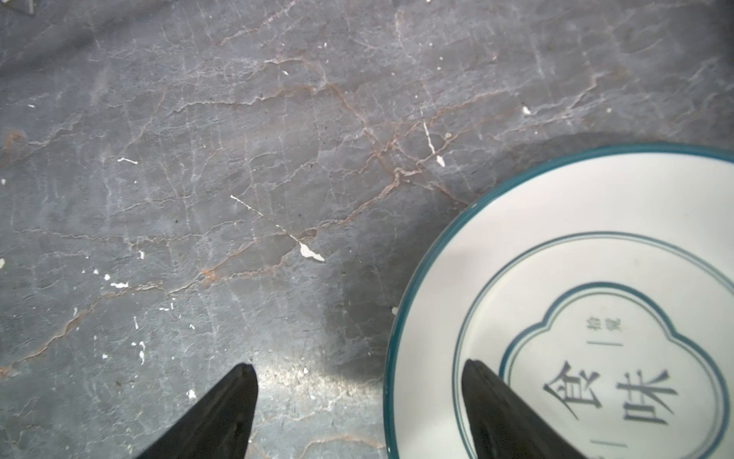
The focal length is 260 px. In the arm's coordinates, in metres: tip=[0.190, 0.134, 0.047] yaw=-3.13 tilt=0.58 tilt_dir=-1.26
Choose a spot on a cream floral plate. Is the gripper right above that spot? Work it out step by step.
Cream floral plate: at (572, 284)
Where the gripper would land: (371, 337)
Gap right in the picture ≈ 0.092 m
Gap up in the picture ≈ 0.028 m
Picture right, in the arm's axes = (cos(yaw), sin(yaw)) = (cos(-3.13), sin(-3.13)) = (-1.000, -0.012)
Picture up, in the arm's axes = (-sin(yaw), cos(yaw)) = (0.012, -1.000)
Move = gap right × picture right + gap up × picture up = 0.092 × (-1.000, -0.012) + 0.028 × (0.012, -1.000) = (-0.092, -0.029) m
Goal = tip + move = (0.190, 0.134) + (-0.092, -0.029) = (0.098, 0.105) m
Distance to move = √((-0.092)² + (-0.029)²) = 0.096 m
Lined up (within 0.02 m)? 0.096 ≥ 0.02, so no
